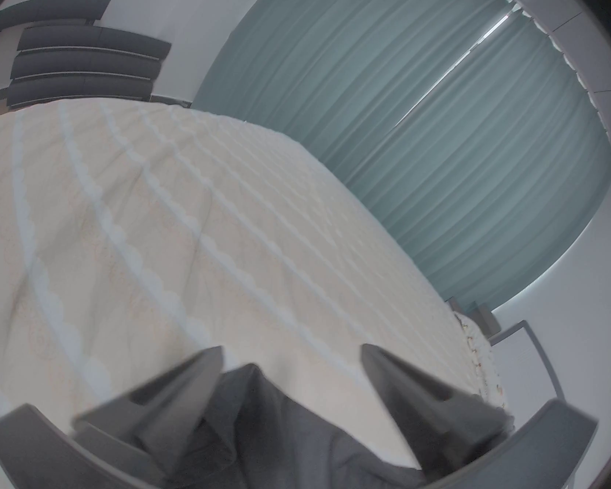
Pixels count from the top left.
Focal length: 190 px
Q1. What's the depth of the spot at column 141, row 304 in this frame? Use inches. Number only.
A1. 4.1

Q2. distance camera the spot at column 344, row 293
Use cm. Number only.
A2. 30.1

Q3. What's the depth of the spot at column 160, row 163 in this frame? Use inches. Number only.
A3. 8.0

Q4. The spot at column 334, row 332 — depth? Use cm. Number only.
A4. 22.6

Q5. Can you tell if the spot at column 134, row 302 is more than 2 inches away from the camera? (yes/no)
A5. yes

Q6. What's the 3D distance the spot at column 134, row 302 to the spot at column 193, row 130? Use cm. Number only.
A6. 37.2

